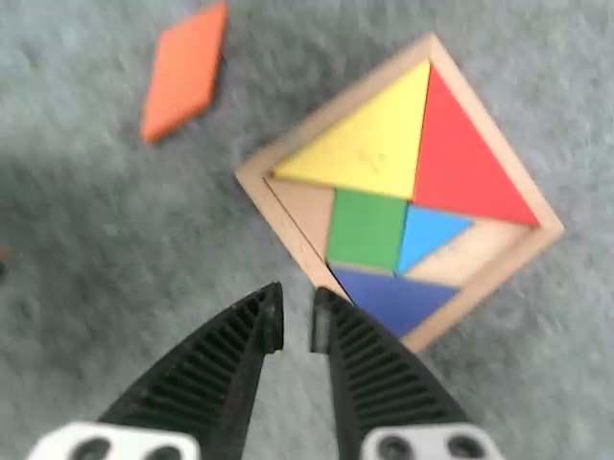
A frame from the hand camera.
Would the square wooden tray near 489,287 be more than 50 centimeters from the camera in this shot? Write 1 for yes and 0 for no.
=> 0
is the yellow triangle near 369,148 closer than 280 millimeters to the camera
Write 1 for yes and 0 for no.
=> 1
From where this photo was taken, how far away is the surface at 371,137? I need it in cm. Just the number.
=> 21
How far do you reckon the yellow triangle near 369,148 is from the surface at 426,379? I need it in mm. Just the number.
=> 139
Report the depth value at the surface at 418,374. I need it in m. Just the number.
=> 0.09
